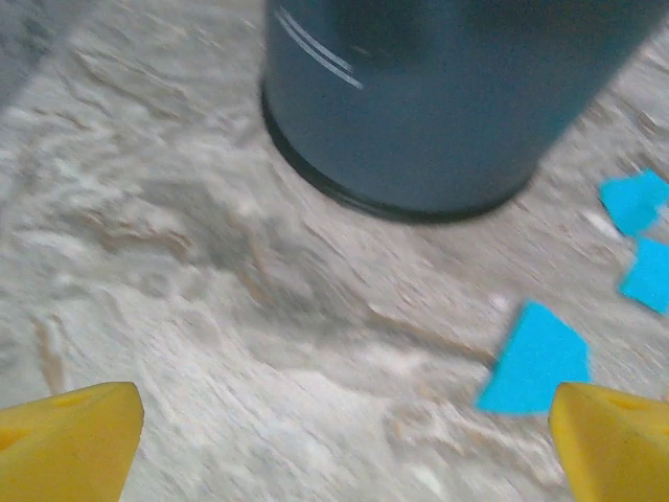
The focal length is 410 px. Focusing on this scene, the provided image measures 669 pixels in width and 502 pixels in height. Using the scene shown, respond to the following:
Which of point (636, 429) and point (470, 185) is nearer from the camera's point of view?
point (636, 429)

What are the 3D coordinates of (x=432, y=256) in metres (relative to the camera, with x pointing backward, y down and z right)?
(-0.274, 0.003, 0.062)

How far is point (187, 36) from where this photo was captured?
0.34m

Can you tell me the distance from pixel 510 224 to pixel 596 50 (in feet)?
0.44

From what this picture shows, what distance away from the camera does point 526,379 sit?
0.804ft

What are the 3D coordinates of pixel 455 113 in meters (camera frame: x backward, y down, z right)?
(-0.201, -0.068, 0.057)

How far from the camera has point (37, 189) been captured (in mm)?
260

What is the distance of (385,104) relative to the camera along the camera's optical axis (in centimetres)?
20.5

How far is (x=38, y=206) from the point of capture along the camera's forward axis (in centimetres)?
25.5

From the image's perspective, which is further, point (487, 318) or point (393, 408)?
point (487, 318)

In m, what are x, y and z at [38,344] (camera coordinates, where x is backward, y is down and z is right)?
(-0.220, 0.050, -0.163)

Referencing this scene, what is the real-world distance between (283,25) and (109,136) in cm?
15.5

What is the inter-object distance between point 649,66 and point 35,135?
0.54 metres

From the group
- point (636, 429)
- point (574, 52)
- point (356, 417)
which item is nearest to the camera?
point (636, 429)

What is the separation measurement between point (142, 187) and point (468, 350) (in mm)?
234

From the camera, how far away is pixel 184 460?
0.20 m

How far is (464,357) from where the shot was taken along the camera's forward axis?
247 millimetres

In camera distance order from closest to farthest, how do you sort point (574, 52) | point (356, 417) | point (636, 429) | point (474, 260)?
point (636, 429) < point (574, 52) < point (356, 417) < point (474, 260)

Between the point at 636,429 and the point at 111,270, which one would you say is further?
the point at 111,270

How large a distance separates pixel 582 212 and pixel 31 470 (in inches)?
13.52

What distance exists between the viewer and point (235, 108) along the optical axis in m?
0.31

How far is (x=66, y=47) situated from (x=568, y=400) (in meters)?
0.40

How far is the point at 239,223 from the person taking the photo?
0.878 feet
